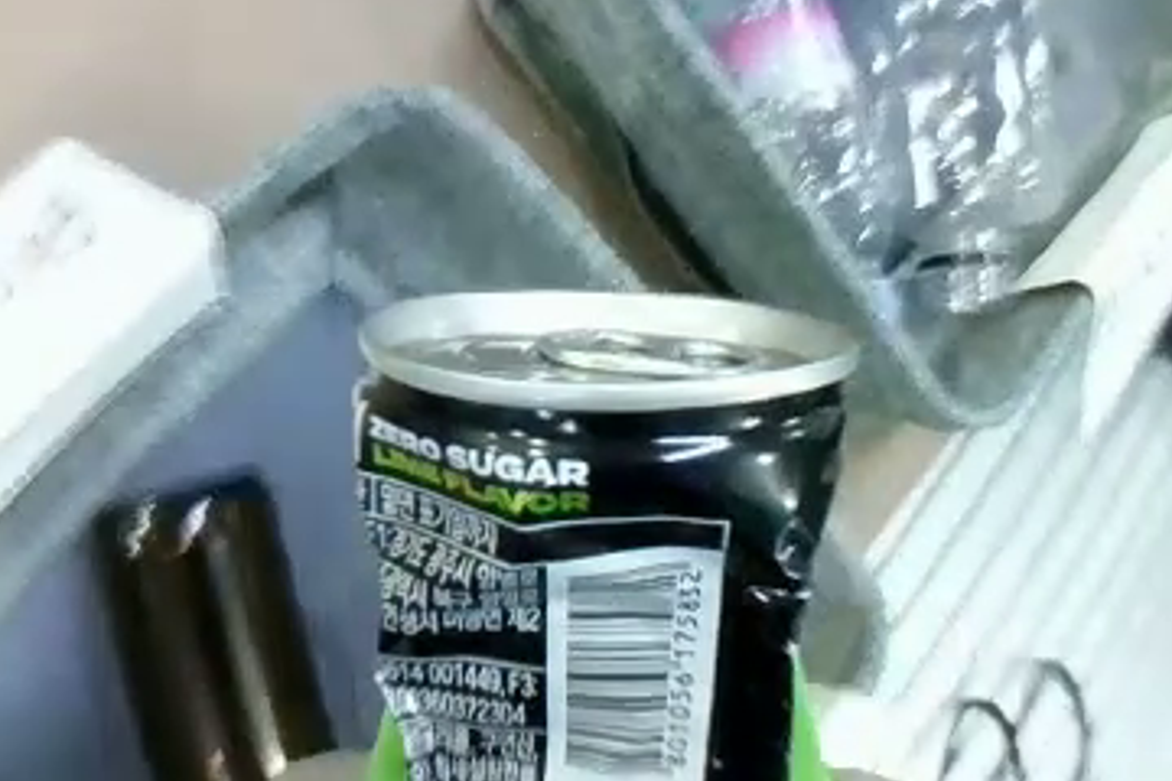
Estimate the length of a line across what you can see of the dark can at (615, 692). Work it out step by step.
Actual span ~ 3.9 cm
Edges: (383, 678), (789, 704)
Span in pixels = sqrt((789 - 383)**2 + (704 - 678)**2) = 407 px
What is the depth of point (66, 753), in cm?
34.0
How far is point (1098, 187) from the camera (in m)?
0.44
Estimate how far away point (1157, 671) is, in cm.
69.7
